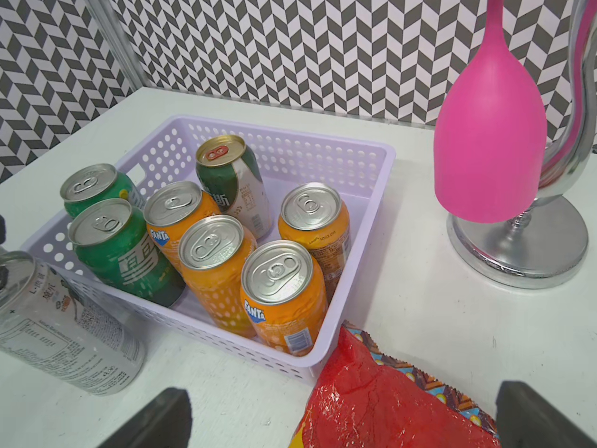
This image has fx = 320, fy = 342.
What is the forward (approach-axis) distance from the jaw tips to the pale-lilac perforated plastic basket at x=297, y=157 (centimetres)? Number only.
34.1
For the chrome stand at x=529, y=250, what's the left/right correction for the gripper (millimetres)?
216 to the right
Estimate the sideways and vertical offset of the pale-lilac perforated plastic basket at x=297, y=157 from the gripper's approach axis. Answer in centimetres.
3.3 to the left / 4.1 down
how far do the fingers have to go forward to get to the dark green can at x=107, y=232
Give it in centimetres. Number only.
18.3
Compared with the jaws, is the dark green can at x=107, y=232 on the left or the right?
left
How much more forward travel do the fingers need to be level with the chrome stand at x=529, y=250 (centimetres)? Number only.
22.4
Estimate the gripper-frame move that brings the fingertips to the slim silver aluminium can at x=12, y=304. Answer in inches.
8.1 to the left / 2.2 down / 3.8 forward
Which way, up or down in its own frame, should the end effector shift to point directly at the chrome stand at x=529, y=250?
down
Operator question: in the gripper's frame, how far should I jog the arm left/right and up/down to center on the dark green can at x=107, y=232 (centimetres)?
19.4 to the left / 5.6 down
